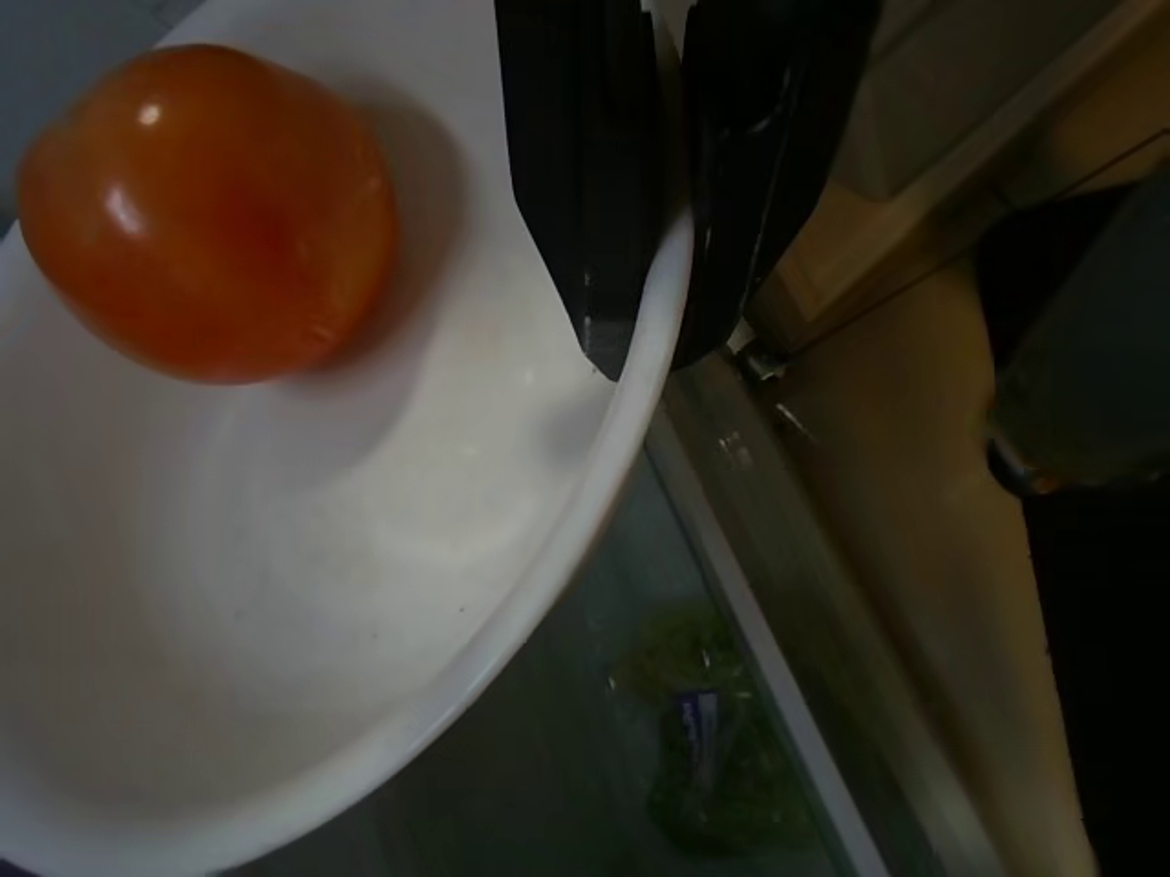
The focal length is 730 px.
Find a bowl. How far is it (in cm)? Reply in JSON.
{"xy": [328, 605], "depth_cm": 13.8}
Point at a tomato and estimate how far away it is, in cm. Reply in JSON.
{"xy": [203, 211], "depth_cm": 11.1}
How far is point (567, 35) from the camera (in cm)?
6.1
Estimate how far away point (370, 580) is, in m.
0.137
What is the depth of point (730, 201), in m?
0.070
